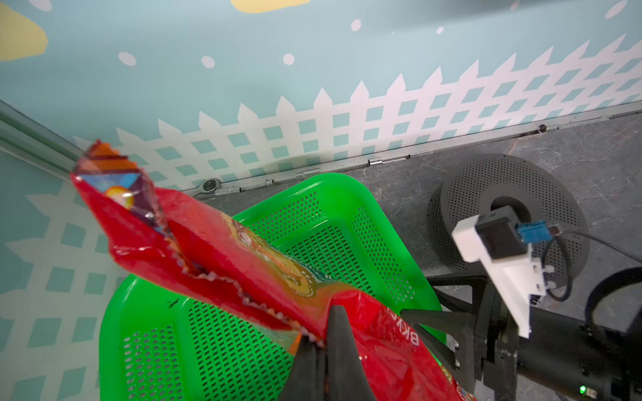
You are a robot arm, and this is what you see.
**Question:** Which is closer to where the photo was taken from, the spot at pixel (247,212) or the spot at pixel (347,111)?
**Answer:** The spot at pixel (247,212).

**Question:** From where this photo was taken, how far away is the spot at pixel (364,95) in centimetres?
**Answer:** 35.9cm.

**Question:** What's the depth to the spot at pixel (515,208) in centimetres?
**Answer:** 34.3cm.

**Question:** How do the spot at pixel (135,364) and the spot at pixel (194,15) compare, which is closer to the camera?
**Answer:** The spot at pixel (194,15).

**Question:** How far away does the spot at pixel (254,170) sit from the point where this was shot in centimetres?
**Answer:** 47.2cm.

**Question:** Between the spot at pixel (347,111) and the spot at pixel (135,364), how far is it in centimetres?
**Answer:** 45.1cm.

